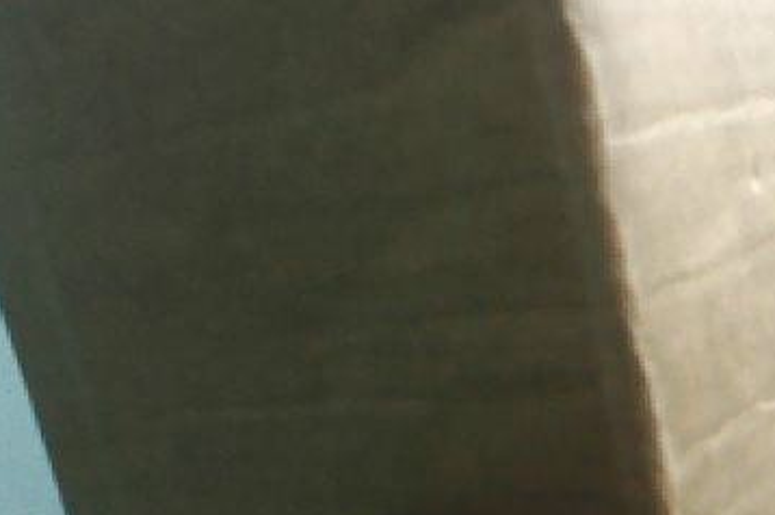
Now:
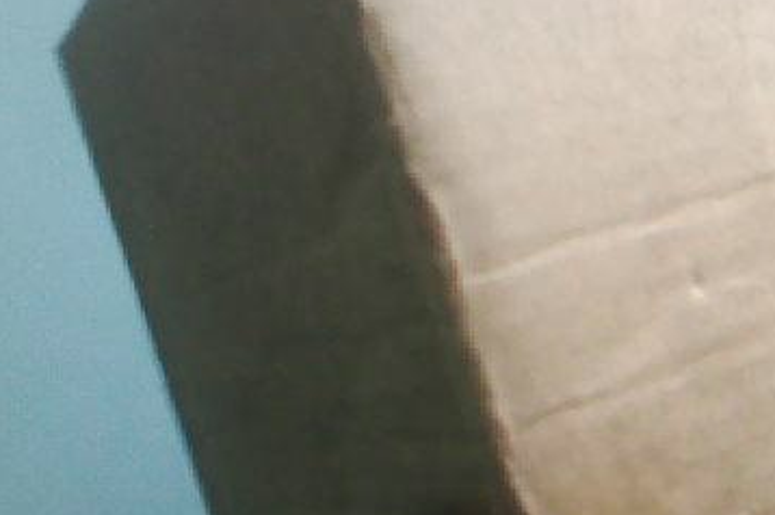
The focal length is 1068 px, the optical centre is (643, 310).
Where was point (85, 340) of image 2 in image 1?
out of view
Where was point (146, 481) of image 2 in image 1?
out of view
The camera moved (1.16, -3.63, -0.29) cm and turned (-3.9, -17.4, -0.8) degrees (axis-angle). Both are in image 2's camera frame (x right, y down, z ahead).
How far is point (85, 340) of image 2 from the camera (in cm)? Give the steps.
In image 1: out of view, so can't triangulate
Estimated depth ≈ 43.6 cm
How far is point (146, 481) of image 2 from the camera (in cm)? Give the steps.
In image 1: out of view, so can't triangulate
Estimated depth ≈ 41.8 cm
